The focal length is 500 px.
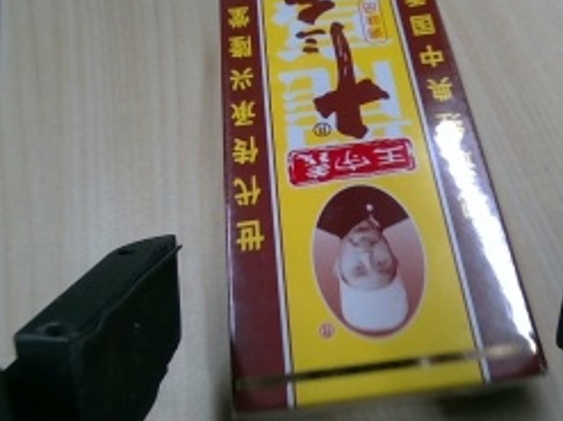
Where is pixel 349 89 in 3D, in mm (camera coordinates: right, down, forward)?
(18, -31, 126)

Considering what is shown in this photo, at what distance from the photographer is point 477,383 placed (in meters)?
0.09

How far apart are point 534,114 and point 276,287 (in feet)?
0.31

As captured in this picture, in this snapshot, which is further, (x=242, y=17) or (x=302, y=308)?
(x=242, y=17)

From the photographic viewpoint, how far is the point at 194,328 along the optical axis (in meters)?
0.12

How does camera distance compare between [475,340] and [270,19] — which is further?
[270,19]

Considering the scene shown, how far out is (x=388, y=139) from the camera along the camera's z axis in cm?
11.8

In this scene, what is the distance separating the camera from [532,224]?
0.12 meters

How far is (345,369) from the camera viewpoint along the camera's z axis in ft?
0.31

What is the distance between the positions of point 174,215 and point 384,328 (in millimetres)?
67

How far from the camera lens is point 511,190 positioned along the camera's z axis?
13.0 cm

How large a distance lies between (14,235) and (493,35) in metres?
0.15

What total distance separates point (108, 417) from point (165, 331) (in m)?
0.02

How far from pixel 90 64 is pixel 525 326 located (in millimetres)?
148

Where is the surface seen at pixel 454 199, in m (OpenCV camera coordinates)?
(0.039, -0.003, 0.109)

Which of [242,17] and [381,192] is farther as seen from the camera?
[242,17]

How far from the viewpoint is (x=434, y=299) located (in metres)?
0.10

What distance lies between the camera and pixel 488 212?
0.11 metres

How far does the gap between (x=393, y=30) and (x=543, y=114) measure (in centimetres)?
5.1

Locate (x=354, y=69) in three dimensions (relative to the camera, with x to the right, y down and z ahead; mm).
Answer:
(19, -37, 128)

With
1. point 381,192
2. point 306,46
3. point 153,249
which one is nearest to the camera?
point 153,249

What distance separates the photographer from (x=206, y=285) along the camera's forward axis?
12.7 centimetres

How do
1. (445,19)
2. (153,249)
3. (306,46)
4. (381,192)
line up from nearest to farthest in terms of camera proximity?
1. (153,249)
2. (381,192)
3. (306,46)
4. (445,19)
